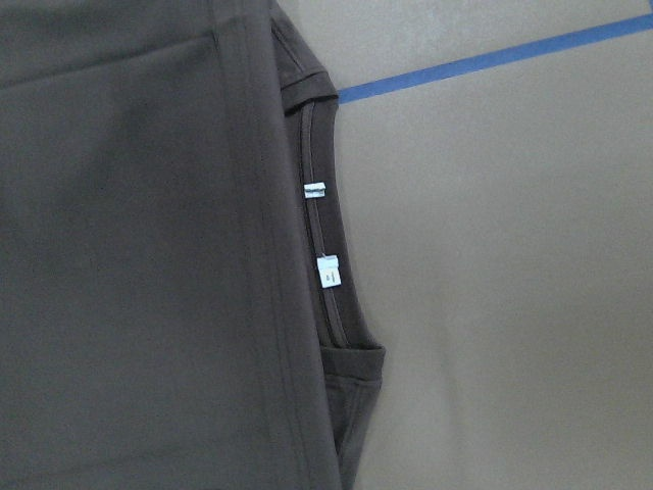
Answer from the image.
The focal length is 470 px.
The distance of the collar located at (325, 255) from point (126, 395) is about 15.7 cm.
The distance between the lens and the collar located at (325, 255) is 30.2 cm.
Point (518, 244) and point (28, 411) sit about 33.5 cm from each other.
